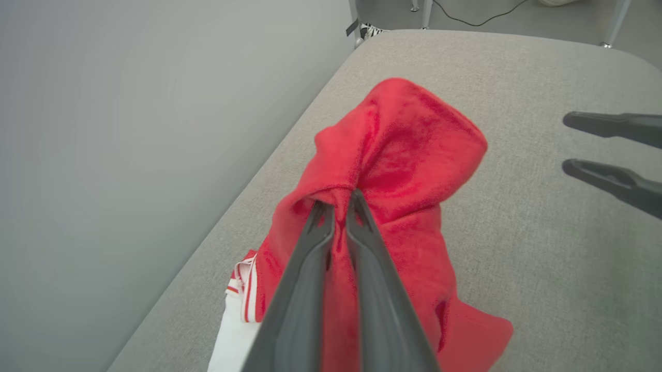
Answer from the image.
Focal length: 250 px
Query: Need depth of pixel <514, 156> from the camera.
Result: 287 mm
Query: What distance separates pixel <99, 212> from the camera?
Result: 280 mm
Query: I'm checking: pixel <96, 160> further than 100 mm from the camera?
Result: yes
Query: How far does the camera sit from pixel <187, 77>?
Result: 329 mm
